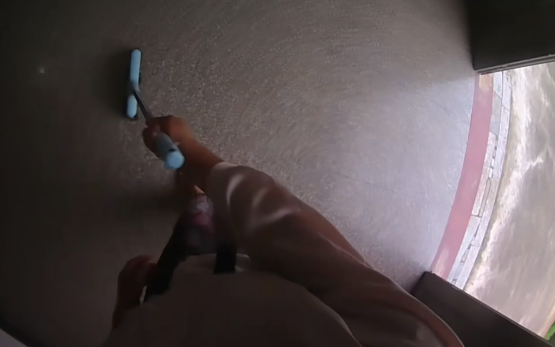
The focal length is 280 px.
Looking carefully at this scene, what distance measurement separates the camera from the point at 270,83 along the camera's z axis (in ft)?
4.18

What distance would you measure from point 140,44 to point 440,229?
2.18m

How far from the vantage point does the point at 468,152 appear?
165.3 centimetres

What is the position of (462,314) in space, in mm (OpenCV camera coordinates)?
(1181, 917, 1290)

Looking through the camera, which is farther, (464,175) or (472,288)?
(472,288)

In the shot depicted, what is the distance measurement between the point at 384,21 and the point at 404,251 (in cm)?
142.0

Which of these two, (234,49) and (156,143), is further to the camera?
(234,49)

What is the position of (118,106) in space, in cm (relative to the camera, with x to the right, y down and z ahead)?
(-75.6, -31.0, 112.8)

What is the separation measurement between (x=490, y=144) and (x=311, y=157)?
1650 mm

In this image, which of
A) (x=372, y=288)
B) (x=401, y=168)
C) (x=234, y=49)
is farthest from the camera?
(x=401, y=168)

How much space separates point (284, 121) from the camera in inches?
51.41

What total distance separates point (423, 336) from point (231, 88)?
4.056 ft

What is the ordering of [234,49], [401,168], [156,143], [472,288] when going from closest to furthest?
[156,143], [234,49], [401,168], [472,288]

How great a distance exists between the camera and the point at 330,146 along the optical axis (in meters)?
1.38

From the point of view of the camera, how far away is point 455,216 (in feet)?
5.65

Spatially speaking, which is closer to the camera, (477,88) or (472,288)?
(477,88)

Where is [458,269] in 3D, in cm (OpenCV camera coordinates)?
(154.4, 84.2, 187.1)

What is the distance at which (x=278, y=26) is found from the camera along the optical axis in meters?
1.25

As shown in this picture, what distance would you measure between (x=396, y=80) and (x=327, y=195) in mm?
775

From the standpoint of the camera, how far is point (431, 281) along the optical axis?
162.4 cm

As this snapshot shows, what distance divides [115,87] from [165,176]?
507mm

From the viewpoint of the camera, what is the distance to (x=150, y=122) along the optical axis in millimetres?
477

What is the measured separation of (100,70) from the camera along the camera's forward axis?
112.3 cm
